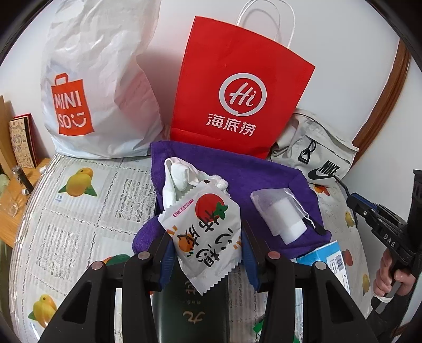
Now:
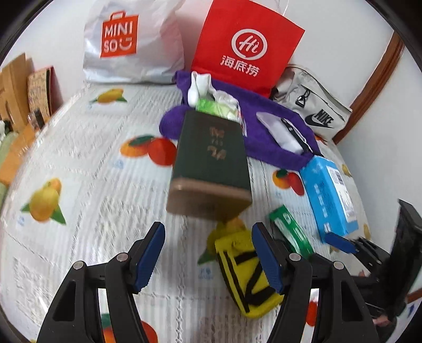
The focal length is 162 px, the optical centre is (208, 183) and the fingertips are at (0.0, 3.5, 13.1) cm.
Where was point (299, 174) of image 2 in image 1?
[296, 261]
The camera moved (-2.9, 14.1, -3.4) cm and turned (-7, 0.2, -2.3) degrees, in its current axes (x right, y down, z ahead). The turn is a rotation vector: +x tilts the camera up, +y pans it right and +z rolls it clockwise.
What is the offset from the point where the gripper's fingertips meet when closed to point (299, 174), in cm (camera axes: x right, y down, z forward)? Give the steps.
Match in image 1: (296, 261)
Lens distortion: too large to triangulate
Depth ~ 30.0 cm
Right of the camera ~ 19.1 cm
Down from the camera ~ -1.8 cm
Offset = (right, down, depth) - fingertips = (19.1, -1.8, 30.0) - (0.0, 3.5, 13.1) = (19.1, -5.3, 16.9) cm
Would the fingertips close on that exact spot? no
